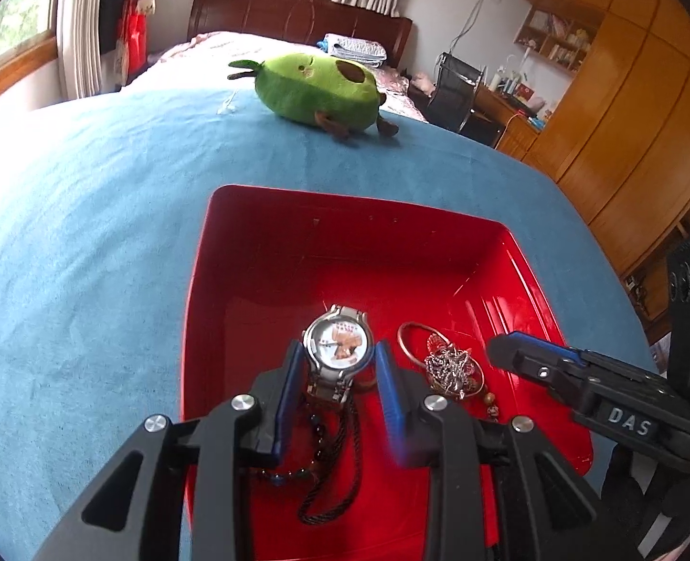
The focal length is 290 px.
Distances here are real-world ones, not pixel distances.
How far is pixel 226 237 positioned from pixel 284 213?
0.140 feet

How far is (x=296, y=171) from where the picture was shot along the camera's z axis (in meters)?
0.30

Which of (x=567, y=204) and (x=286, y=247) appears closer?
(x=286, y=247)

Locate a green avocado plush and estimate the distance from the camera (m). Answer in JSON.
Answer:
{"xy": [319, 93], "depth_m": 0.324}

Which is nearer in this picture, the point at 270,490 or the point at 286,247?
the point at 270,490

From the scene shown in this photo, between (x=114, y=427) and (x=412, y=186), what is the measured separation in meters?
0.39

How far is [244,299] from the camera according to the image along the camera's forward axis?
0.20 meters

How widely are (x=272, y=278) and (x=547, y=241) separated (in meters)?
0.44

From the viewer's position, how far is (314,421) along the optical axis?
16.7 cm

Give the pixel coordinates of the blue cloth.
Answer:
(76, 251)

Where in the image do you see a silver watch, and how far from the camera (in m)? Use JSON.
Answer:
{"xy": [337, 346], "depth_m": 0.121}

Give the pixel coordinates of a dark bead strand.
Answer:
[319, 437]

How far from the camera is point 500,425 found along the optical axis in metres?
0.07

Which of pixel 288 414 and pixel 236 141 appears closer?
pixel 288 414

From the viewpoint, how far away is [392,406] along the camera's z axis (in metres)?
0.08

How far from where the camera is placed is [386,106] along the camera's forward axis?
146.4cm

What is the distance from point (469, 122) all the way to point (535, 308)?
2090 mm

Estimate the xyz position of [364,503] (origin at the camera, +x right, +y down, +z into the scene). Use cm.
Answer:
(1.3, 14.0, 14.5)

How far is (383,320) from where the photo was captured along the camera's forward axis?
9.00 inches

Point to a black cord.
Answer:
(338, 494)

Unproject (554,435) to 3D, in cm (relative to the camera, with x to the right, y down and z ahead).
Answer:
(17.2, 12.6, 16.9)

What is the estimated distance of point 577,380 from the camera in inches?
3.86

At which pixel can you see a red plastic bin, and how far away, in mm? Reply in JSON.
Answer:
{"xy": [262, 260], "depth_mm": 221}
